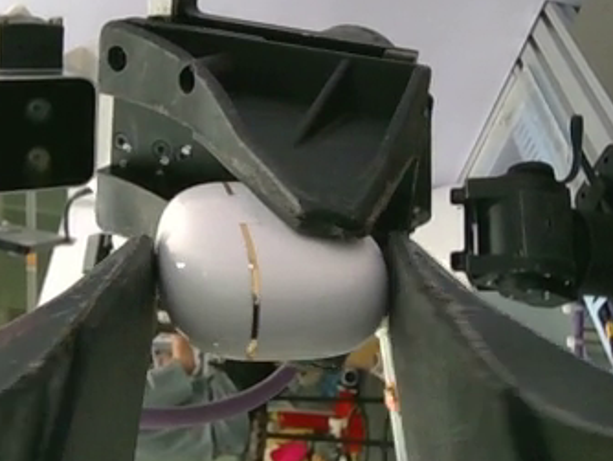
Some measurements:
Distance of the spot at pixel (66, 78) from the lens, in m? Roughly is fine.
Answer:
0.24m
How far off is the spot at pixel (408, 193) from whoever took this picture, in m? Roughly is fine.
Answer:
0.21m
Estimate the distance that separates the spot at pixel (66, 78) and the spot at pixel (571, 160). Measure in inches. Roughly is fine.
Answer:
20in
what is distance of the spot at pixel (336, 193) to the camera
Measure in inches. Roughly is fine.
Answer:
6in
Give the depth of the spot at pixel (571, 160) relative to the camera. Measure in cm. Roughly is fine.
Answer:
65cm
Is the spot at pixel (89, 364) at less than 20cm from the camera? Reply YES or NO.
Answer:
YES
